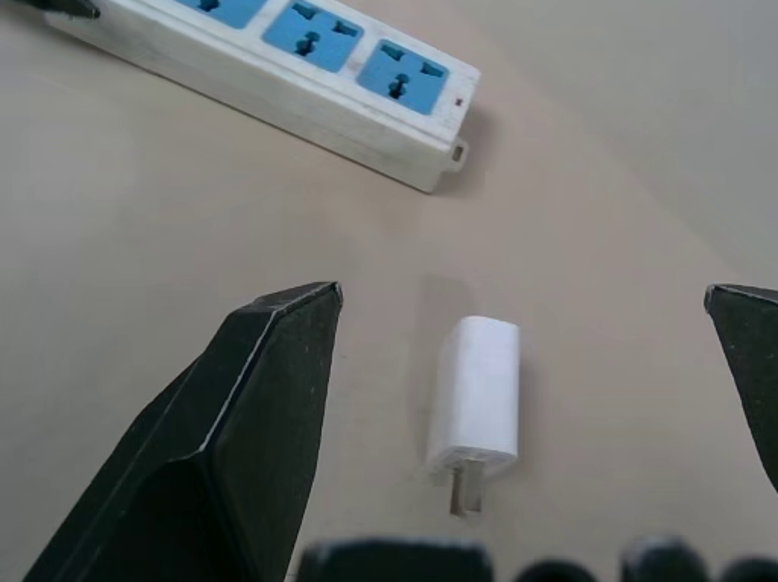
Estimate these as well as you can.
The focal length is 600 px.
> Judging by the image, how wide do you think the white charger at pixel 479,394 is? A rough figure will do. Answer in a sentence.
The breadth of the white charger at pixel 479,394 is about 32 mm.
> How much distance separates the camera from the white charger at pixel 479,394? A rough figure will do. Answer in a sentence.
In this image, the depth of the white charger at pixel 479,394 is roughly 198 mm.
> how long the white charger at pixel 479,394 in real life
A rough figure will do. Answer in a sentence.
Along its longest axis, the white charger at pixel 479,394 measures 65 mm.
